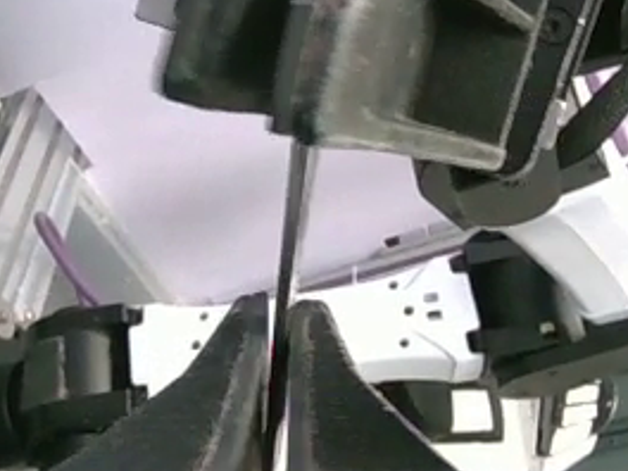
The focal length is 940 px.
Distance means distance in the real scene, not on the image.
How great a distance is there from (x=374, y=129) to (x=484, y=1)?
1.43 inches

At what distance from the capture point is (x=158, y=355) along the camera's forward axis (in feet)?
1.77

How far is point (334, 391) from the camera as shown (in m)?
0.10

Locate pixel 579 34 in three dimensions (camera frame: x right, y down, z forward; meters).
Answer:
(0.045, -0.034, 0.155)

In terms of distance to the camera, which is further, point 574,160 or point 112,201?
point 112,201

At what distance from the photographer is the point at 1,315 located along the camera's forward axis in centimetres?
67.0

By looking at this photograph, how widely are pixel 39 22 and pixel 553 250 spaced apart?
492 millimetres

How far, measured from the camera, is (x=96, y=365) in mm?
536

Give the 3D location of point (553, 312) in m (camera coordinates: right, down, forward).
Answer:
(0.128, 0.041, 0.499)

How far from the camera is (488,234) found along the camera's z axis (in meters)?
0.53

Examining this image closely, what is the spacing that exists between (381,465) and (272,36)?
4.3 centimetres

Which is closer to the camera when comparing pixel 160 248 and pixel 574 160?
pixel 574 160

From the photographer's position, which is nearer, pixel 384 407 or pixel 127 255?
pixel 384 407

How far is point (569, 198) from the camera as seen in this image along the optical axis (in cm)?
36.3

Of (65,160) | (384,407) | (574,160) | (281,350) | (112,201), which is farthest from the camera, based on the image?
(112,201)

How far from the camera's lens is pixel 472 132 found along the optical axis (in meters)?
0.15

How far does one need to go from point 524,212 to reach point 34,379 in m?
0.34

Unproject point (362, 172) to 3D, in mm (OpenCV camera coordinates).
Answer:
(45, -58, 848)

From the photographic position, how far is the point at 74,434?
530 millimetres

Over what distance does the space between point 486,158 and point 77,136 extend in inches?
28.03

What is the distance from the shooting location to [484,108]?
15.0cm

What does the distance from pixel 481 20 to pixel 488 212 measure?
0.16m

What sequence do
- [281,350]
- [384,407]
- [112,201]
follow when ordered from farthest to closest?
1. [112,201]
2. [281,350]
3. [384,407]
